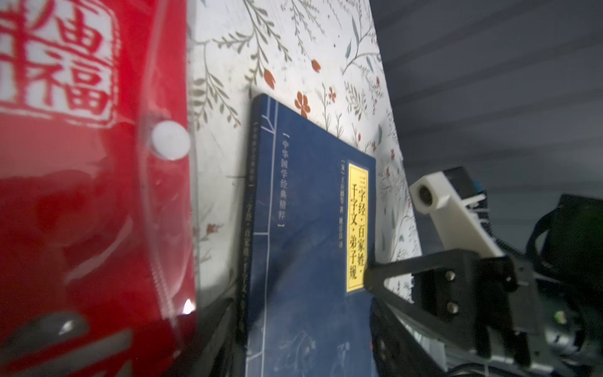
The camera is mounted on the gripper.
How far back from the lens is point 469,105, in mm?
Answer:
314 mm.
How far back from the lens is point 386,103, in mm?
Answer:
293 mm.
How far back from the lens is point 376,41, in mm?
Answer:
280 mm.
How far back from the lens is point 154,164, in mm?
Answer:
70 mm.
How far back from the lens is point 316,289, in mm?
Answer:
130 mm.
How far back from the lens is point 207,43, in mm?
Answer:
97 mm.
